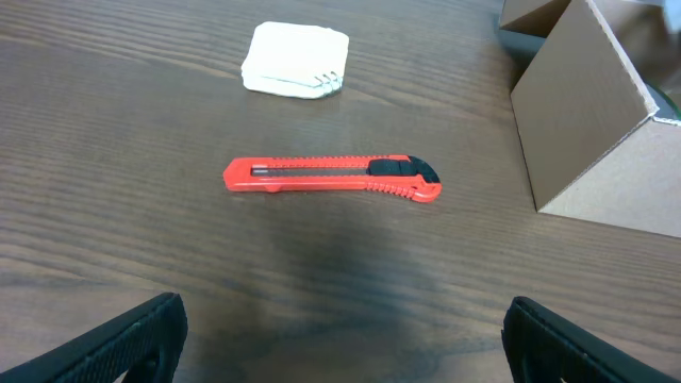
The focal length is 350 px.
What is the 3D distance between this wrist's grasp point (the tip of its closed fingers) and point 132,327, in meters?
0.050

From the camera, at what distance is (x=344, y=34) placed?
1.025 feet

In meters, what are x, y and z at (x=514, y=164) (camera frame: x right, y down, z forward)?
(0.137, -0.023, 0.277)

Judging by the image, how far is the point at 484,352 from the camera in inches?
7.59

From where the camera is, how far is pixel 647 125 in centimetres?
17.5

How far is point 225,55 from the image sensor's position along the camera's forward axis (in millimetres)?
302

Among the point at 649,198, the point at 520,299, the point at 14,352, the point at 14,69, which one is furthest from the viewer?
the point at 14,69

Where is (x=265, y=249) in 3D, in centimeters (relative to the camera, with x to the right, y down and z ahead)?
(-4.7, 3.4, 20.8)

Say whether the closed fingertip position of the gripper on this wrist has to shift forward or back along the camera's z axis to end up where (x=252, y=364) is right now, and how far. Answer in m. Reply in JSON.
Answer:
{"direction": "forward", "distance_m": 0.078}

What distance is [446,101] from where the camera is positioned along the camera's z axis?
309 millimetres

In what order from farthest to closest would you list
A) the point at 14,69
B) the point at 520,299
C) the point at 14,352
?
the point at 14,69 > the point at 14,352 > the point at 520,299

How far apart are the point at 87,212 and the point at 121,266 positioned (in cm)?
4.4

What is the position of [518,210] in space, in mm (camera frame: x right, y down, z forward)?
(128, 13, 252)

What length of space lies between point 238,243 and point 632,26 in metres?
0.335

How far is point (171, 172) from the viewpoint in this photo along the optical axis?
228 mm

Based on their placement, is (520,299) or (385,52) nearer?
(520,299)

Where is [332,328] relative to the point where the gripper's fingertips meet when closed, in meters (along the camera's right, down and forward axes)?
(-0.006, 0.040, 0.093)

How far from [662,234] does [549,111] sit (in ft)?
0.415

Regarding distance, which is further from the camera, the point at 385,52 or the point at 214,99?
the point at 385,52

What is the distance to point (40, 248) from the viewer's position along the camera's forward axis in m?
0.190

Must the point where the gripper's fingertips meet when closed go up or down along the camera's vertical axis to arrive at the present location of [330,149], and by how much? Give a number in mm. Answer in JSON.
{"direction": "up", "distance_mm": 66}

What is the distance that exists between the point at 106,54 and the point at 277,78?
146 mm

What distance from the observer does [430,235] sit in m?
0.229

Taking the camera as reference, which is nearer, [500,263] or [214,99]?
[500,263]

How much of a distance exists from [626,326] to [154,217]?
30.0 cm

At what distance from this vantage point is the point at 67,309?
17.5 centimetres

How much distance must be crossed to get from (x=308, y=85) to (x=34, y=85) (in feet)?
0.662
